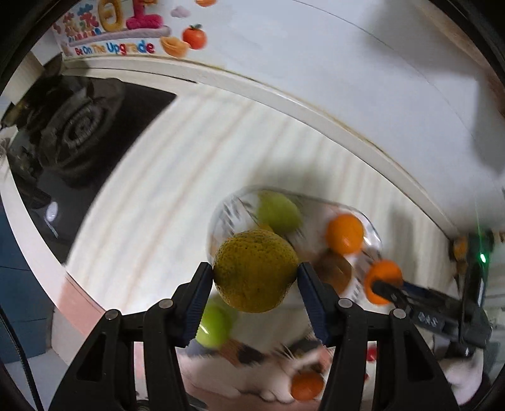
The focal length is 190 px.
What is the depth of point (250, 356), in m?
0.228
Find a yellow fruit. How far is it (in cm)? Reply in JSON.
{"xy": [255, 264], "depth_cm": 10.3}
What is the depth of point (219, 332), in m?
0.192
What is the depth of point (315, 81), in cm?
26.0
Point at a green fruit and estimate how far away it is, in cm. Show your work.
Position in the image: (277, 211)
Edge pixels: (260, 201), (299, 226)
Size in the image = √((299 - 260)² + (226 - 201)²) = 46 px
Actual size ≈ 5.9 cm
Depth = focal length · actual size / size in the image = 190 · 5.9 / 46 = 24.4 cm
